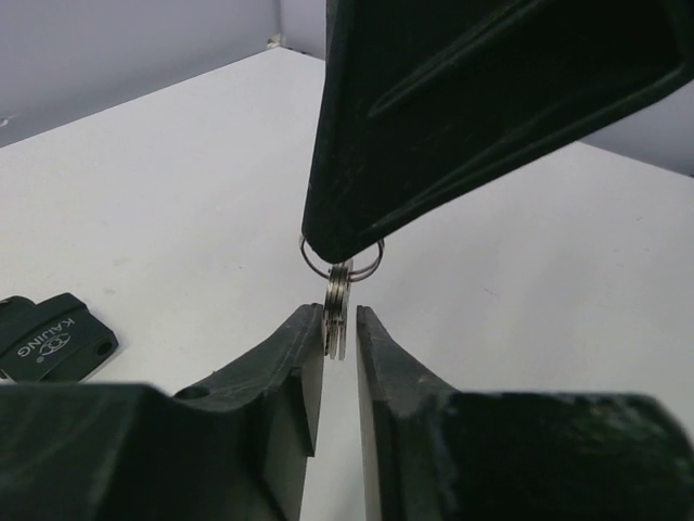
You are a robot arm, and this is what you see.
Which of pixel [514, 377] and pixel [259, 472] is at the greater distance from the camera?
Of the two, pixel [514, 377] and pixel [259, 472], the farther is pixel [514, 377].

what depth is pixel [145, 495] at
In camera coordinates, pixel [145, 495] has a depth of 3.7 centimeters.

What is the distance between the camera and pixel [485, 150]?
Pixel [485, 150] sits 8.2 centimeters from the camera.

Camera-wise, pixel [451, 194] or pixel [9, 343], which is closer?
Pixel [451, 194] and pixel [9, 343] differ in depth, and the closer of them is pixel [451, 194].

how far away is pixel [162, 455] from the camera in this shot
From the lens, pixel [162, 455] is about 3.9 centimeters away.

